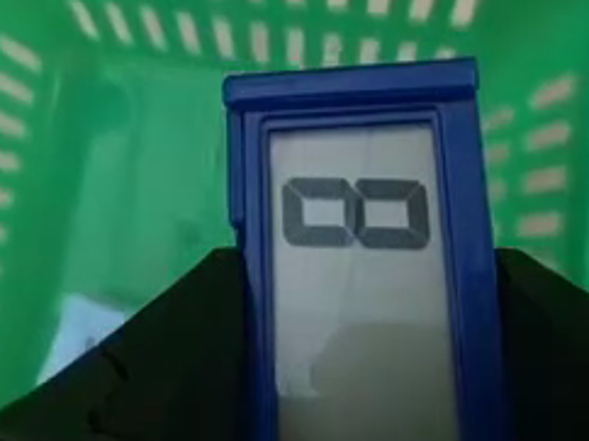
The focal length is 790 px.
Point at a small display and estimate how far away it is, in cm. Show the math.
Pixel: (363, 342)
Endpoints: (273, 317), (446, 312)
Apparent span = sqrt((446 - 273)^2 + (317 - 312)^2) = 173 px
Real span ≈ 2.1 cm
Distance from the camera = focal length * real span / apparent span = 790 * 2.1 / 173 = 9.6 cm
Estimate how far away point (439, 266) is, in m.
0.095
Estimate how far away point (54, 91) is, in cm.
17.2
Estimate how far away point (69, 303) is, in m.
0.166
